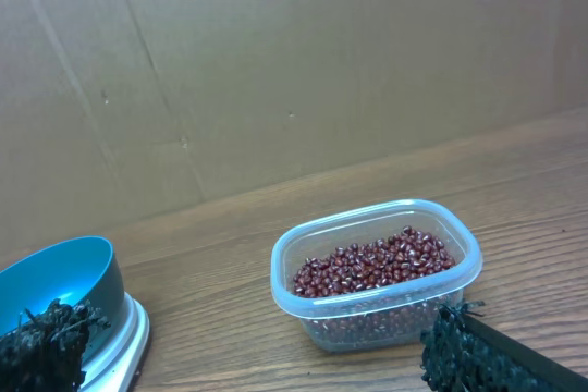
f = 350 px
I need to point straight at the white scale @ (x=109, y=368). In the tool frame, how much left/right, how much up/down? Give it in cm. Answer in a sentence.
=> You'd move 14.0 cm to the left and 20.5 cm down.
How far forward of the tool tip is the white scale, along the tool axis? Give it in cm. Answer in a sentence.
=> The white scale is 15.1 cm ahead.
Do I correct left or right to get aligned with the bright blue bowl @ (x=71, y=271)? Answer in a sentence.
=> It's left for the bright blue bowl.
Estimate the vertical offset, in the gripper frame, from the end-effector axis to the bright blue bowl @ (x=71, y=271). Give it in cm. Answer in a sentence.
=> Go 18.0 cm down.
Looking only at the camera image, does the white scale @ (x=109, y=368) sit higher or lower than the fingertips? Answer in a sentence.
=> In the camera image, the white scale @ (x=109, y=368) appears lower than the fingertips.
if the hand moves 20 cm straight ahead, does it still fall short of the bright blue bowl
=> yep
